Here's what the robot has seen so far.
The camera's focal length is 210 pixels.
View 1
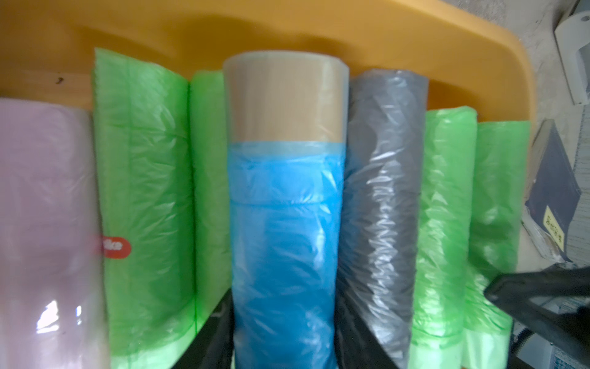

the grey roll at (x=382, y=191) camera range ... 8 centimetres
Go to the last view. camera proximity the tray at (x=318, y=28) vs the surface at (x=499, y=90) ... The tray at (x=318, y=28)
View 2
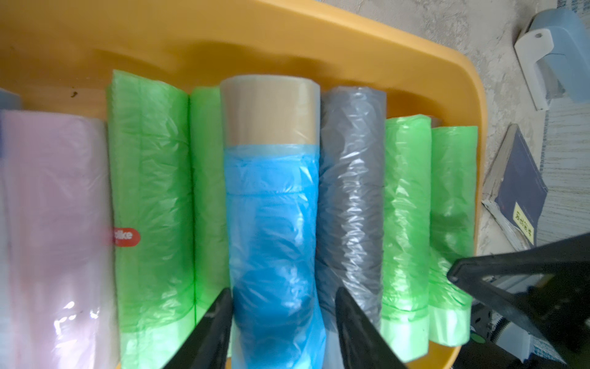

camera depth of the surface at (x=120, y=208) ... 10 centimetres
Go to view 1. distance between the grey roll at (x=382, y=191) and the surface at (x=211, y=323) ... 8 centimetres
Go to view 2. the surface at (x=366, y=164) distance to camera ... 10 centimetres
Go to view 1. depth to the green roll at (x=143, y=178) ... 9 centimetres
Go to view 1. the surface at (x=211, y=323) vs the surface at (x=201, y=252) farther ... The surface at (x=201, y=252)
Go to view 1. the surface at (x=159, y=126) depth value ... 9 centimetres
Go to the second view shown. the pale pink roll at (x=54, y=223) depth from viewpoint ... 9 centimetres
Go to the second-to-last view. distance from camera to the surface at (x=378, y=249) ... 9 centimetres
